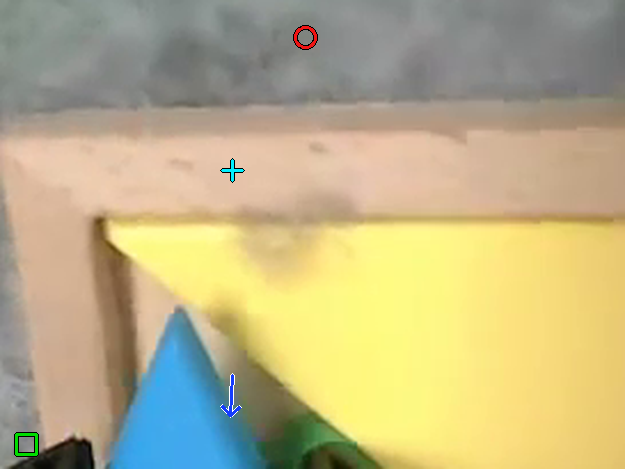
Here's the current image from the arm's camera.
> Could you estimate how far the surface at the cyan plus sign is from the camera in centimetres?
11.9 cm
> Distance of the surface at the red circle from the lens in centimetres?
11.8 cm
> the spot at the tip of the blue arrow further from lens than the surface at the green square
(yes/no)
no
